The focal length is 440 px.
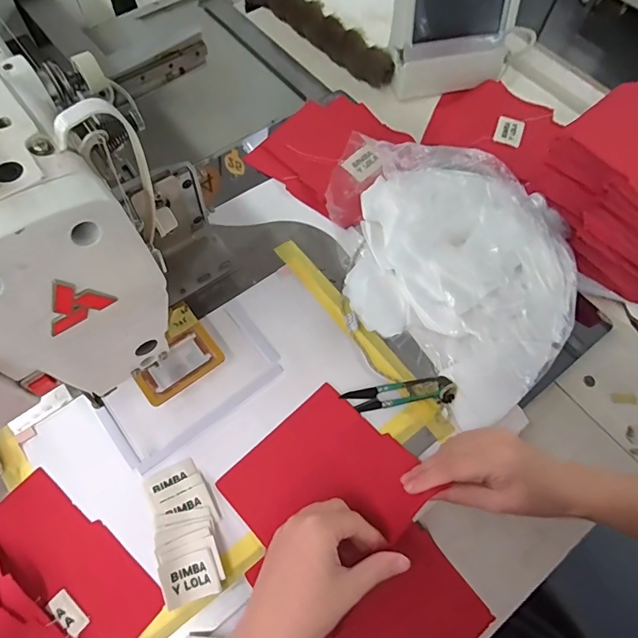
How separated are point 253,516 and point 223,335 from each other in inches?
6.99

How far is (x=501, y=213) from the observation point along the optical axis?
0.463 metres

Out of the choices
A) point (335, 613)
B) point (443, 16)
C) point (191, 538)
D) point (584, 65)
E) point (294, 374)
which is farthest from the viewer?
point (584, 65)

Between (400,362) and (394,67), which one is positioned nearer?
(400,362)

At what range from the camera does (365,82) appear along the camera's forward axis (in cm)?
64.2

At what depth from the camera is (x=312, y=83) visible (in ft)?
2.120

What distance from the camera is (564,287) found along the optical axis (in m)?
0.453

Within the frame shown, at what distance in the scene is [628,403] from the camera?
0.467 m

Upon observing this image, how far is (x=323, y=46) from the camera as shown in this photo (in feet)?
2.191

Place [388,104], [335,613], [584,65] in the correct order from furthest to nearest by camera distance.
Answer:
[584,65] → [388,104] → [335,613]

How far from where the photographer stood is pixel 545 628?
46.8cm

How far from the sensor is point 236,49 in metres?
0.654

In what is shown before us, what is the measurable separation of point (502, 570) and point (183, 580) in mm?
278

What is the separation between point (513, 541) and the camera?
403 millimetres

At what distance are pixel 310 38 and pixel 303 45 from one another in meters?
0.014

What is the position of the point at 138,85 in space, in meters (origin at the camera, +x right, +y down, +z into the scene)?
(-0.225, -0.288, 0.551)

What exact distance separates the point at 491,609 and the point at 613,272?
0.371 metres

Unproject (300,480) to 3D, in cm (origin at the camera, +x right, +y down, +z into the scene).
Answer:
(-1.7, 14.7, 38.9)

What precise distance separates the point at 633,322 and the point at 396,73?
1.420 feet

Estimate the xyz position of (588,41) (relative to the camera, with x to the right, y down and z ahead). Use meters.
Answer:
(1.285, -1.323, 2.267)

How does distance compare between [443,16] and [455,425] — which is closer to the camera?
[455,425]

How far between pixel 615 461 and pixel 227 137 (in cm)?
57.3

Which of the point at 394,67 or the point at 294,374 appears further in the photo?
the point at 394,67
